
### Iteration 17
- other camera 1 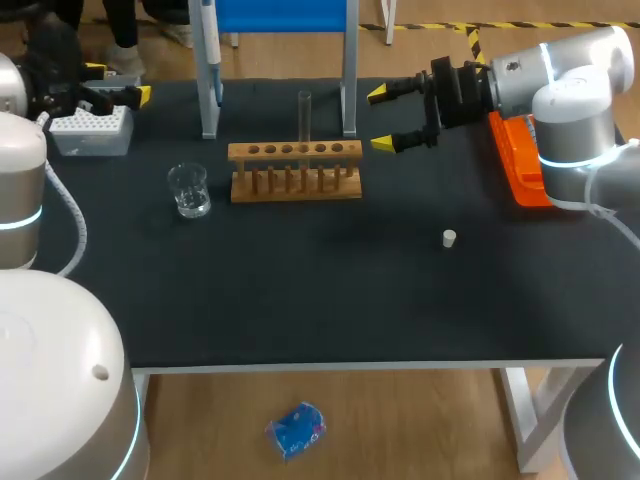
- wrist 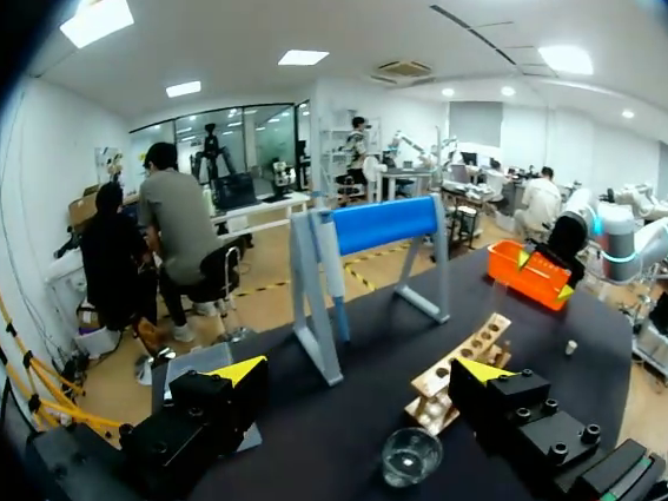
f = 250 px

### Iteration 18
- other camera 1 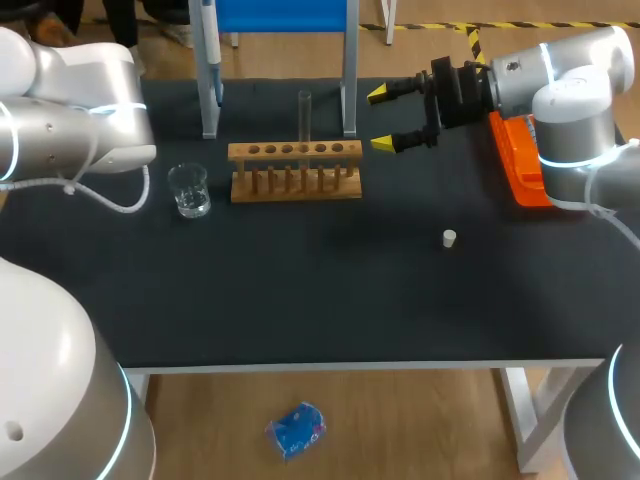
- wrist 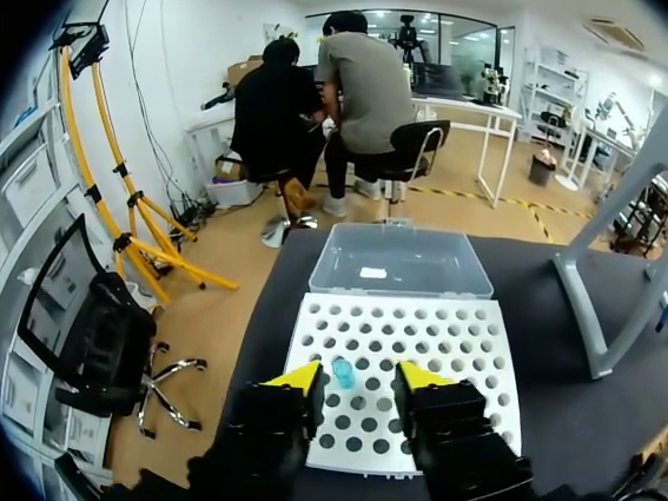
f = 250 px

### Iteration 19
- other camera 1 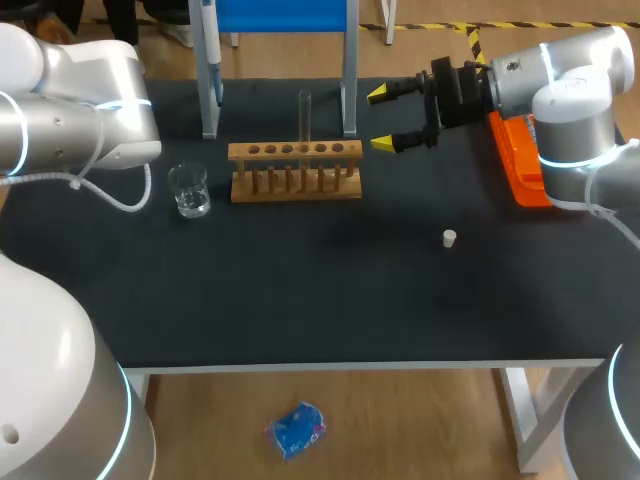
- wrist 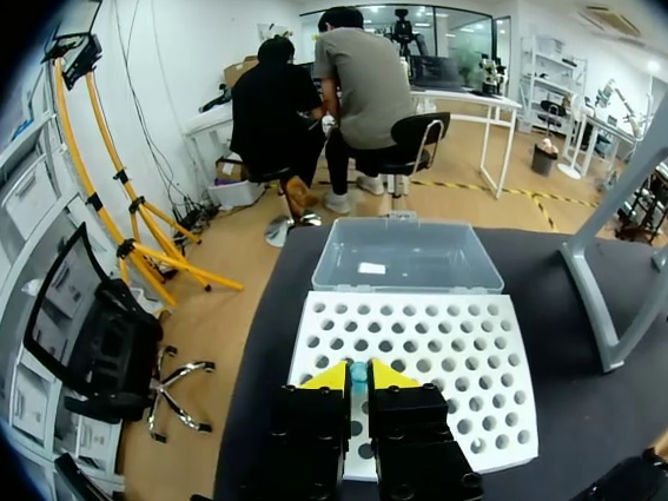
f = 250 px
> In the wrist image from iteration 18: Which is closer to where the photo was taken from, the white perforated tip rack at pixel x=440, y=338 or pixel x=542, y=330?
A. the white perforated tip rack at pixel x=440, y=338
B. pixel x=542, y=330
A
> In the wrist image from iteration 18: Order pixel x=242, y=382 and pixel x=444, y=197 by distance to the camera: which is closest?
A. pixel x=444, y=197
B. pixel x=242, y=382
B
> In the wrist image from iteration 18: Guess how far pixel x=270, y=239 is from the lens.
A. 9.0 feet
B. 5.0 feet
B
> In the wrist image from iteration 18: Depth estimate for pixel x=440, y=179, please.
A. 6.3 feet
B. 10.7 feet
A
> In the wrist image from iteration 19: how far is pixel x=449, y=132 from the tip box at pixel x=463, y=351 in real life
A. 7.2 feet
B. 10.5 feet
B
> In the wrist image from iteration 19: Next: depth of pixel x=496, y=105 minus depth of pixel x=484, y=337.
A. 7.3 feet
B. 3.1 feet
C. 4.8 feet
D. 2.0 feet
B
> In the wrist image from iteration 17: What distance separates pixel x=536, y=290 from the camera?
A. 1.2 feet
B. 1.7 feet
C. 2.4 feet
B
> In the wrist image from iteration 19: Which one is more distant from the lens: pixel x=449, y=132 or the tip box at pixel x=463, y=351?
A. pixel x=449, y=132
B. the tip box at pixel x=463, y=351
A
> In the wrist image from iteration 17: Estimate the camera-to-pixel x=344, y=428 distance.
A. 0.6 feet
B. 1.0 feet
B
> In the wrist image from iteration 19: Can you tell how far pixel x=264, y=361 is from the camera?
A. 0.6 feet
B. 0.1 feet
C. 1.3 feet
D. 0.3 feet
A
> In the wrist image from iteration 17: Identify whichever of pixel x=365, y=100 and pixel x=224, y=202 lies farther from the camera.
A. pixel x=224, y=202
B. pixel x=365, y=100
B
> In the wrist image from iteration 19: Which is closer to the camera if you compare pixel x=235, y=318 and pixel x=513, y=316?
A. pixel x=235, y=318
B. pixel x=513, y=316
B
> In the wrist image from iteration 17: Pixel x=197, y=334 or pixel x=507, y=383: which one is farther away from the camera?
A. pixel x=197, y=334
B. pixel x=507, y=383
A
